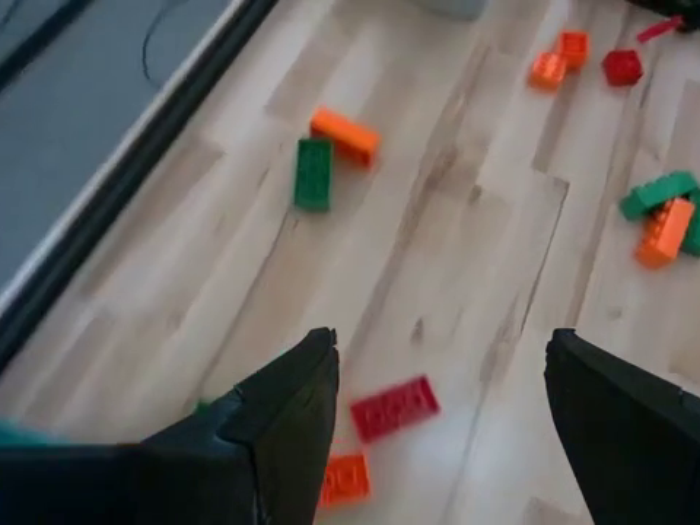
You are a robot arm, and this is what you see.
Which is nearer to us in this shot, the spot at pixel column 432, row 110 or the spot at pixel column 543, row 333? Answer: The spot at pixel column 543, row 333
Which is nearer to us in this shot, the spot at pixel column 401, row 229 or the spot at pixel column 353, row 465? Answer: The spot at pixel column 353, row 465
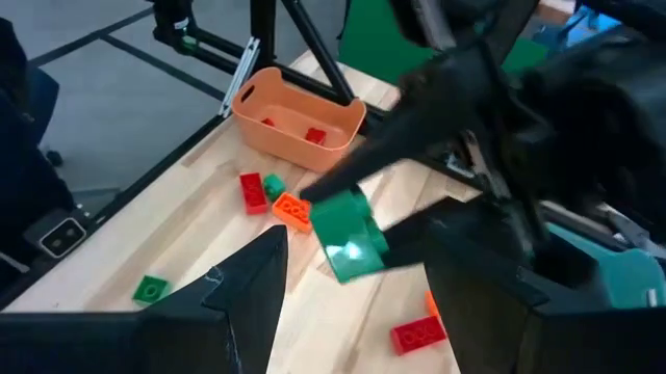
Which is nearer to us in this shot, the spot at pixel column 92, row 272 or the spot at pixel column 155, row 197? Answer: The spot at pixel column 92, row 272
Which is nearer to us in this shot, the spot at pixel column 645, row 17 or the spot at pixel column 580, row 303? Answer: The spot at pixel column 580, row 303
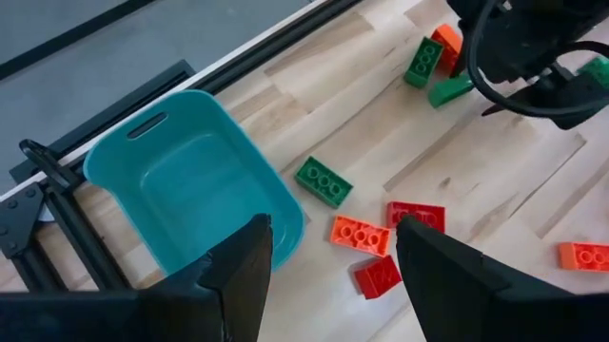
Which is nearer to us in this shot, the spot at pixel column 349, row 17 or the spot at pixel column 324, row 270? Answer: The spot at pixel column 324, row 270
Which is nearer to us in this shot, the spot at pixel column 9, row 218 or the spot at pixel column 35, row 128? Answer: The spot at pixel column 9, row 218
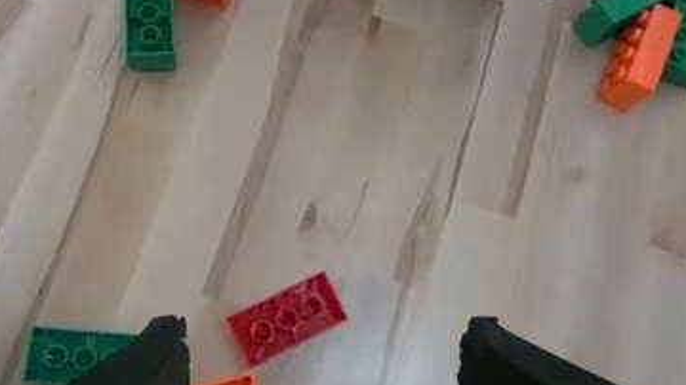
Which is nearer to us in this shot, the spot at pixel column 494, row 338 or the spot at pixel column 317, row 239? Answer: The spot at pixel column 494, row 338
